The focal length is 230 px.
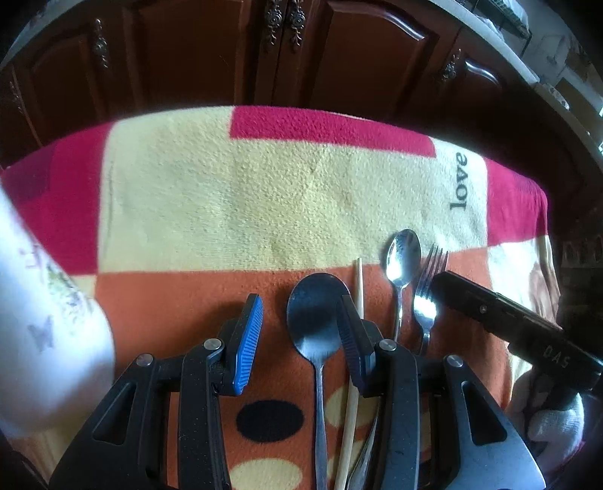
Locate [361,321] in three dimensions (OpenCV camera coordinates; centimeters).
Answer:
(2.8, 3.3, 9.6)

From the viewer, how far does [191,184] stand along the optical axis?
130 mm

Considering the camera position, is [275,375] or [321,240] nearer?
[275,375]

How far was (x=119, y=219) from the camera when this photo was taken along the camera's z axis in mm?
120

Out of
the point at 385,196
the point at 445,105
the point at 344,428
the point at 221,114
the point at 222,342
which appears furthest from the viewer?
the point at 445,105

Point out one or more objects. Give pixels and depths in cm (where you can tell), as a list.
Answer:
- white floral utensil holder (45, 320)
- small spoon (401, 256): 15.8 cm
- patchwork blanket (234, 196): 13.7 cm
- large spoon (313, 313): 12.7 cm
- fork (426, 307): 14.9 cm
- wooden chopstick (360, 287): 14.4 cm

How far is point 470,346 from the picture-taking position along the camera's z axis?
0.138 metres

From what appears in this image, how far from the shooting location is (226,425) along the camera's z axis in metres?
0.096

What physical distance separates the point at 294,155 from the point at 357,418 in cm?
16.8

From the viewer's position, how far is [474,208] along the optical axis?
17.7 centimetres

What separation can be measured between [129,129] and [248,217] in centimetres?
11.0

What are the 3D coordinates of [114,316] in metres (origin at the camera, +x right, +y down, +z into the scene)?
(-0.116, 0.044, 0.109)

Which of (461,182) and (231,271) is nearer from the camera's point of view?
(231,271)

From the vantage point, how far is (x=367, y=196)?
15.5 centimetres

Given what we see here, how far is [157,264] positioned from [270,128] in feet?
0.368

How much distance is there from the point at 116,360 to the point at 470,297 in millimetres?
220

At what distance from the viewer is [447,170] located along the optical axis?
0.165 meters

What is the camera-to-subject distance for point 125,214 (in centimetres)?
12.1
